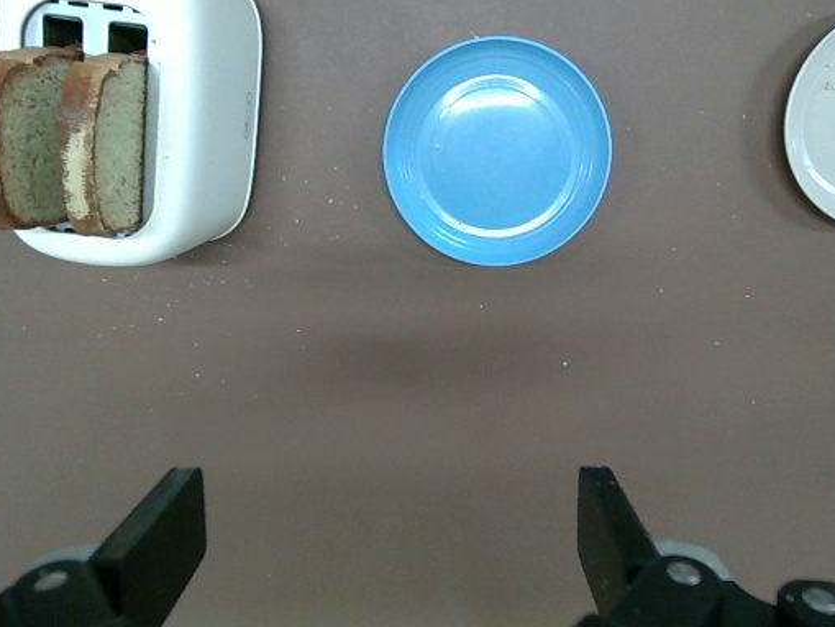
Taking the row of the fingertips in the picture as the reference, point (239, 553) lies below it.
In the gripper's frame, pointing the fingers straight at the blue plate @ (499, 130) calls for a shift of 0.068 m to the right and 0.124 m up.
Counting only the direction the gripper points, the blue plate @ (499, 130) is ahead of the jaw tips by 0.413 m.
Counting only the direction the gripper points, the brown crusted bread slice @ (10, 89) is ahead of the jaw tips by 0.192 m.
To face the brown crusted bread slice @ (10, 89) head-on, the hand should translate 0.222 m to the left and 0.128 m up.
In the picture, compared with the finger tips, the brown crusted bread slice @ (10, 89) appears higher.
